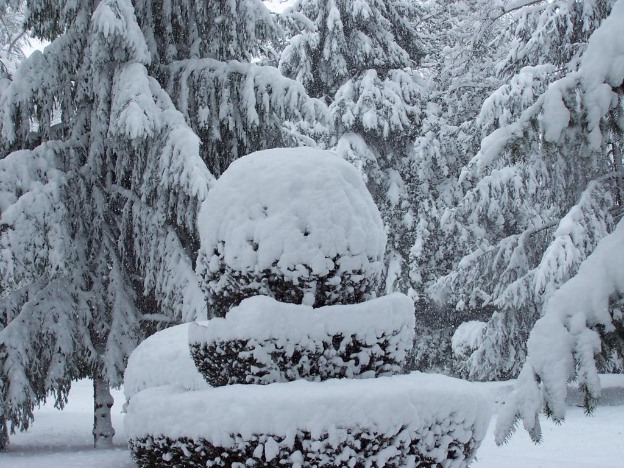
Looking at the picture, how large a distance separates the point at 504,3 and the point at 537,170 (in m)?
10.3

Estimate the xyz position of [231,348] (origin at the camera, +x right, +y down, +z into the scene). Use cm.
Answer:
(-49, 70, 377)

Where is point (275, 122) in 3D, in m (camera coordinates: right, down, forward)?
(-0.57, -1.76, 9.80)

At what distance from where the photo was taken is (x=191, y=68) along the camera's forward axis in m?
9.38

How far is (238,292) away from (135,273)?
5971 millimetres

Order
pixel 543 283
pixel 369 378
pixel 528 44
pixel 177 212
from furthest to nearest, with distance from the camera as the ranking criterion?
pixel 528 44
pixel 543 283
pixel 177 212
pixel 369 378

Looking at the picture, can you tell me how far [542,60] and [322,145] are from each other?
22.2ft

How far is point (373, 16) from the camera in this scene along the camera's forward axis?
18.9 m

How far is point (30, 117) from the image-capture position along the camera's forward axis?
357 inches

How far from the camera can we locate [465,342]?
619 inches

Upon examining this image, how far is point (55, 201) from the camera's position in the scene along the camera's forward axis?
8.16 metres

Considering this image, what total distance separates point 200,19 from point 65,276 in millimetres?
4476

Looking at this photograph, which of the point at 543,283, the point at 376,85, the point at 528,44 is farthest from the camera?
the point at 376,85

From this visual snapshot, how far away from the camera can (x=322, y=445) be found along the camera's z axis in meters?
3.16

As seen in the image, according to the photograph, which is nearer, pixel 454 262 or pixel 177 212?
pixel 177 212

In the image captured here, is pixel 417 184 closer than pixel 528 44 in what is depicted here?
No

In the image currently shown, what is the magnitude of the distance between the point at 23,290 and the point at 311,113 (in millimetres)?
4770

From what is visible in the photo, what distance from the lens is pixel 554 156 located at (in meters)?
4.13

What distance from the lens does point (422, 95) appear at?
754 inches

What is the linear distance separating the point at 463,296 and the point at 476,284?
1.72 metres

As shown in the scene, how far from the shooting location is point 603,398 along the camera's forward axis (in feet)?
46.3

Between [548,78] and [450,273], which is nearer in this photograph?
[548,78]

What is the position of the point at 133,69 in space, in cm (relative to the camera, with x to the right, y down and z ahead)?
(-242, -222, 838)
